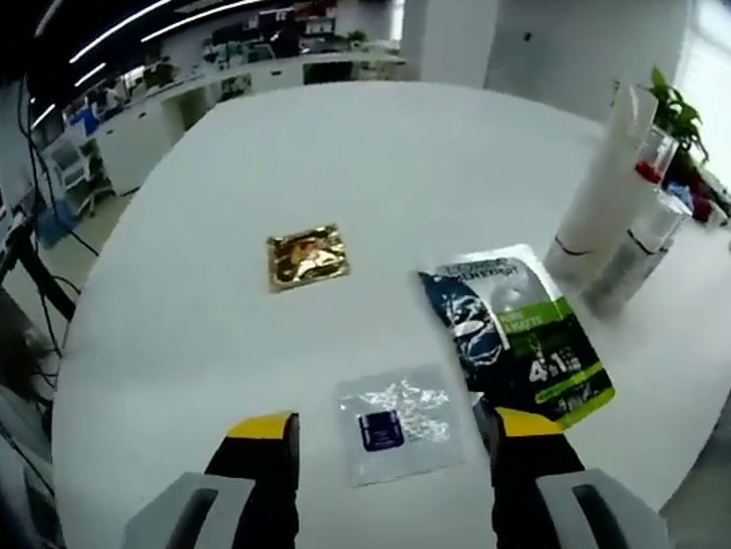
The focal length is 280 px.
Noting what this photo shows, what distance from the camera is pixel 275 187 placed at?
31.3 centimetres

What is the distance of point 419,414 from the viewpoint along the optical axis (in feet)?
0.487

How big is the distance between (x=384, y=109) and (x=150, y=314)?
565mm

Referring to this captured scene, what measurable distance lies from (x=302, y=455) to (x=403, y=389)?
7.2cm

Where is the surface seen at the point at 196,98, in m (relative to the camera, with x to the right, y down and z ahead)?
(-1.707, -1.764, 2.048)

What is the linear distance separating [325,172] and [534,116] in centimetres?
77.1

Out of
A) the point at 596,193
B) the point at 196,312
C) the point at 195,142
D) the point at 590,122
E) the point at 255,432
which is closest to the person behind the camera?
the point at 255,432

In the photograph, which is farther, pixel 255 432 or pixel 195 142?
pixel 195 142

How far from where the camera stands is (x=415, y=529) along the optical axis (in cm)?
10.2

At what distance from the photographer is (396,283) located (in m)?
0.213

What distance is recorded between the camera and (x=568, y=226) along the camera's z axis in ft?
0.614

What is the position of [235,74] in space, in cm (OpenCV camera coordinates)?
(-106.5, -160.4, 167.4)

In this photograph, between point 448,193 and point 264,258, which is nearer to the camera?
point 264,258

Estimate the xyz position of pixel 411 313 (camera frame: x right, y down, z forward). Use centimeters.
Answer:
(3.2, 2.7, 19.6)

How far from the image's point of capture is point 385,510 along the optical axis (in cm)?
11.1

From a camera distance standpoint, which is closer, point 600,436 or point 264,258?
point 600,436

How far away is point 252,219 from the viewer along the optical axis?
0.891 feet

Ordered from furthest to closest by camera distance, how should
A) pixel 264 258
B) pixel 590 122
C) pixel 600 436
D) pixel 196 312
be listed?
pixel 590 122
pixel 264 258
pixel 196 312
pixel 600 436

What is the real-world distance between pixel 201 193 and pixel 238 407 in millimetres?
286

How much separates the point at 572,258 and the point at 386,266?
16.2cm

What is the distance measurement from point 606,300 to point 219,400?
0.993ft

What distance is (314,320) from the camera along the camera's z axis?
0.633ft

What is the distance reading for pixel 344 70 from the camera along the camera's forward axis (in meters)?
2.360
